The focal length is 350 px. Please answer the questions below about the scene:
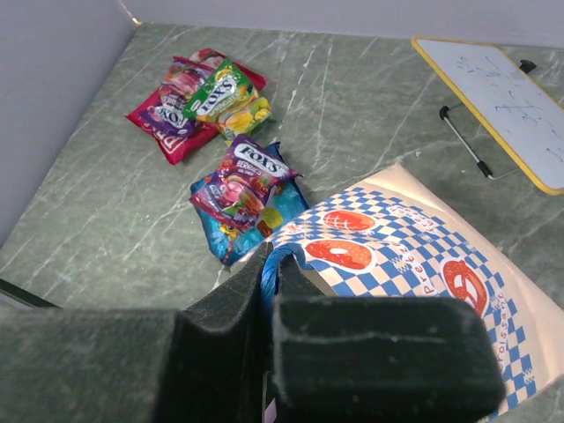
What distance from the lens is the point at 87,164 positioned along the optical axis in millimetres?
756

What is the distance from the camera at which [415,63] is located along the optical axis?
0.654m

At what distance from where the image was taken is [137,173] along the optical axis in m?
0.712

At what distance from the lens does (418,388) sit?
0.114 feet

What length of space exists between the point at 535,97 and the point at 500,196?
159mm

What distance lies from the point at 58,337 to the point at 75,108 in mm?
976

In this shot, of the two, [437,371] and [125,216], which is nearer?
[437,371]

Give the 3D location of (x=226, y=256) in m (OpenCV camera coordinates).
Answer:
(-0.099, 0.074, 0.549)

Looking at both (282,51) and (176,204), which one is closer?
(176,204)

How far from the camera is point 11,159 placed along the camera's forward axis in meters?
0.728

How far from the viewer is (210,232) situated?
571 mm

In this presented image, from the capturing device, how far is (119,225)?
67.2cm

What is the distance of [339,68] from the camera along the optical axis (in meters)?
0.692

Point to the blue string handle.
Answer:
(267, 275)

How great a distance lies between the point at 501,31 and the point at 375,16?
225 mm

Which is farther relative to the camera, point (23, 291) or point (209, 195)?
point (23, 291)

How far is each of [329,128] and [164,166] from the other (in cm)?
33.8

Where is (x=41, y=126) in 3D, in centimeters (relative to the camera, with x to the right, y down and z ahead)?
(-55.6, -18.6, 77.1)
